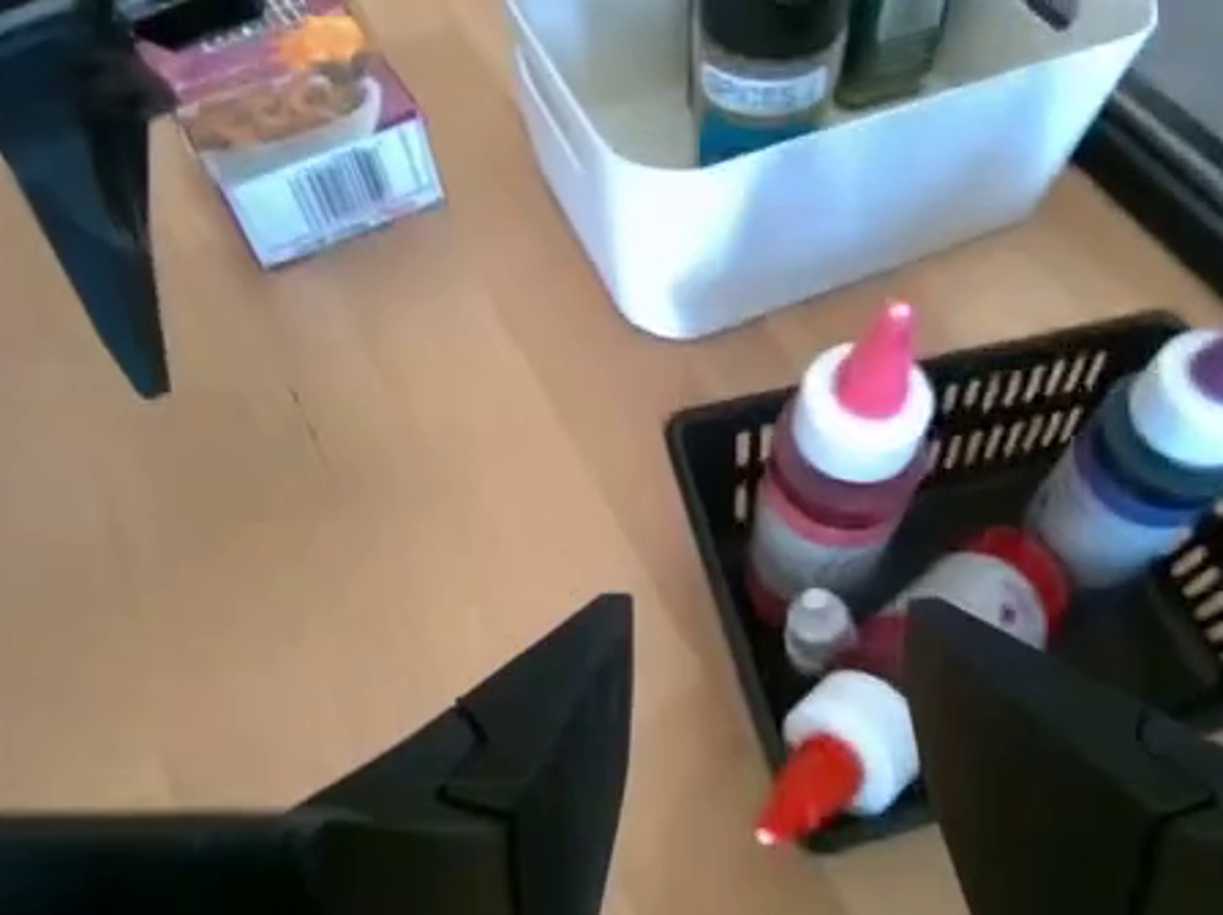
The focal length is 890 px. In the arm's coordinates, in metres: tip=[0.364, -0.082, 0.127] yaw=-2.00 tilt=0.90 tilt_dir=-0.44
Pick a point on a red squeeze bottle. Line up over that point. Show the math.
Red squeeze bottle: pixel (843, 477)
Where the gripper would land: (731, 837)
Gap right in the image ≈ 0.022 m
Gap up in the image ≈ 0.060 m
Image right, in the arm's axes = (cos(yaw), sin(yaw)) = (cos(-2.00), sin(-2.00)) = (-0.416, -0.909)
Image up, in the arm's axes = (-sin(yaw), cos(yaw)) = (0.909, -0.416)
Move = gap right * image right + gap up * image up = 0.022 * (-0.416, -0.909) + 0.060 * (0.909, -0.416) = (0.045, -0.045) m
Target = tip + move = (0.364, -0.082) + (0.045, -0.045) = (0.409, -0.127) m
Distance to move = sqrt(0.045^2 + (-0.045)^2) = 0.064 m
Lined up before moving (within 0.02 m)? 0.064 >= 0.02, so no
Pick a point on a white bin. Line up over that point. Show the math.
White bin: pixel (739, 235)
Where the gripper would land: (731, 837)
Gap right in the image ≈ 0.003 m
Gap up in the image ≈ 0.162 m
Image right, in the arm's axes = (cos(yaw), sin(yaw)) = (cos(-2.00), sin(-2.00)) = (-0.416, -0.909)
Image up, in the arm's axes = (-sin(yaw), cos(yaw)) = (0.909, -0.416)
Move = gap right * image right + gap up * image up = 0.003 * (-0.416, -0.909) + 0.162 * (0.909, -0.416) = (0.146, -0.070) m
Target = tip + move = (0.364, -0.082) + (0.146, -0.070) = (0.510, -0.152) m
Distance to move = sqrt(0.146^2 + (-0.070)^2) = 0.162 m
Lined up before moving (within 0.02 m)? 0.162 >= 0.02, so no
